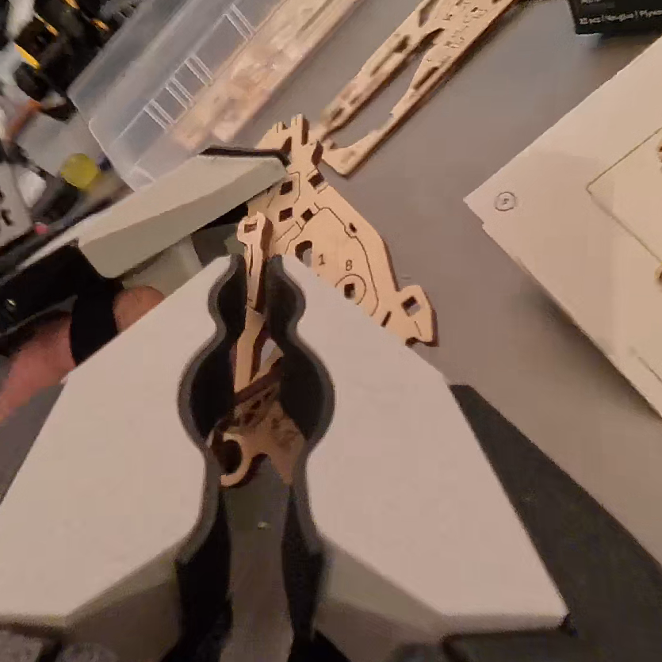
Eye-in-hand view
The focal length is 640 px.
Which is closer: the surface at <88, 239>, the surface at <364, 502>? The surface at <364, 502> is nearer the lens.
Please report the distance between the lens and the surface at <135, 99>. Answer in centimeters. It's roughly 46.2 centimetres from the lens.
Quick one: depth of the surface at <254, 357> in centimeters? 15.6 centimetres, roughly.
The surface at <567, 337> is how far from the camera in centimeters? The depth is 22.2 centimetres.
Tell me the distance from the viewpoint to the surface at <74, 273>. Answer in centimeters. Somewhere near 18.3 centimetres.
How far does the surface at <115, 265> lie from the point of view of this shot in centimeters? About 17.8 centimetres from the camera.
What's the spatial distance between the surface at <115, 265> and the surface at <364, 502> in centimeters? Somewhere around 12.7 centimetres.
